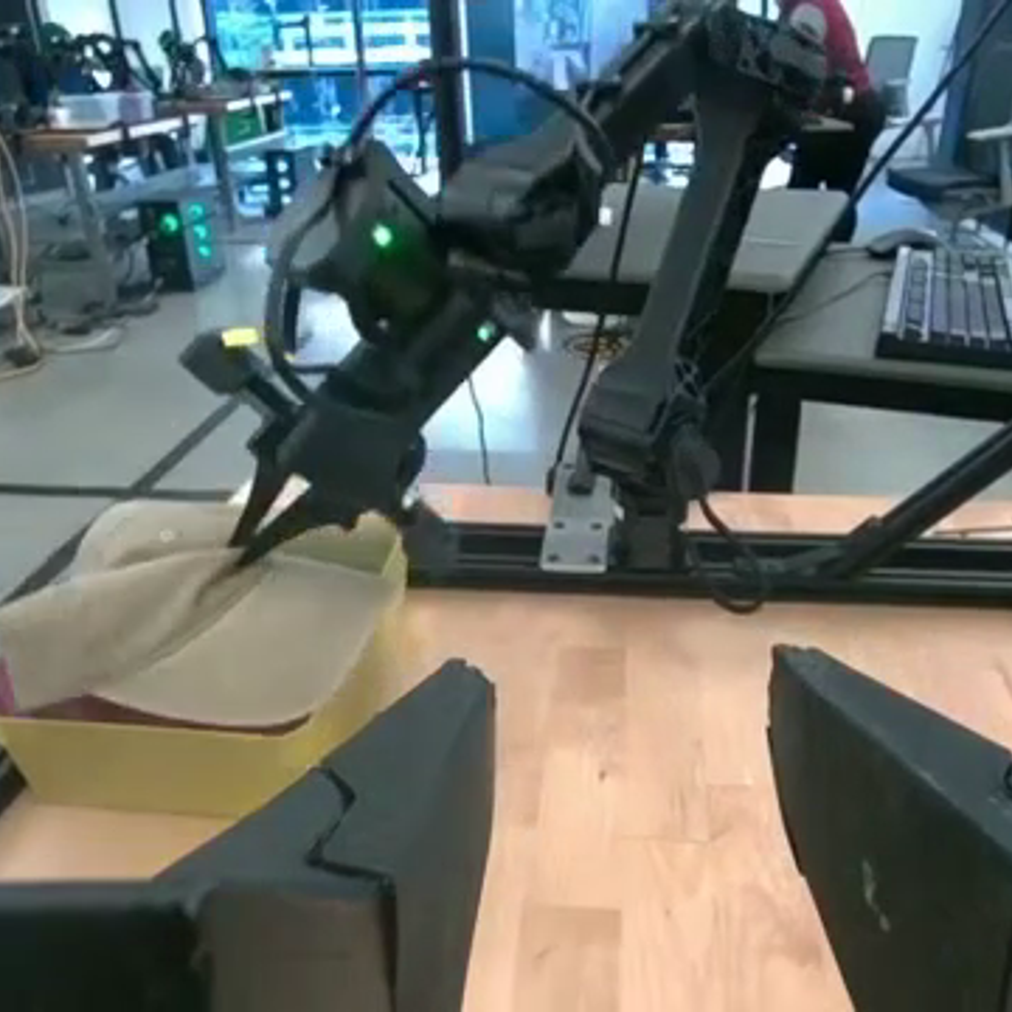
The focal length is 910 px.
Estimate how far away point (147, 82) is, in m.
4.749
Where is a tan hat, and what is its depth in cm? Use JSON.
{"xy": [189, 642], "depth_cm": 51.1}
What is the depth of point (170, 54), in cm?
481.7
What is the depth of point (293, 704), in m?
0.497
